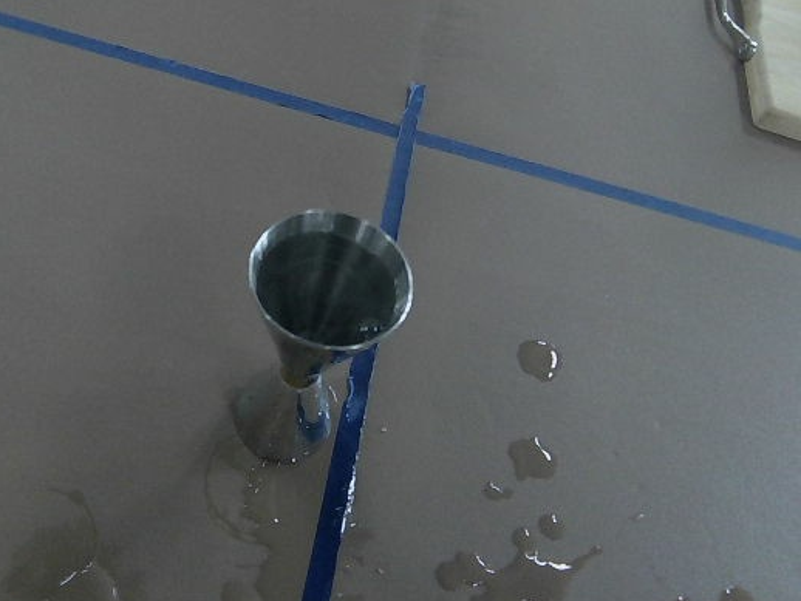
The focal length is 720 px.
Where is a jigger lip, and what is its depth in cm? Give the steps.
Pixel: (311, 221)
Edge pixels: (249, 281), (412, 281)
Size in the image = 412 - 249 = 163 px
Physical size: about 4.8 cm
Distance = focal length * physical size / size in the image = 720 * 4.8 / 163 = 21.2 cm
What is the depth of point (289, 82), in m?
0.40
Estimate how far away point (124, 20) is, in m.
0.41
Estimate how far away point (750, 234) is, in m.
0.40
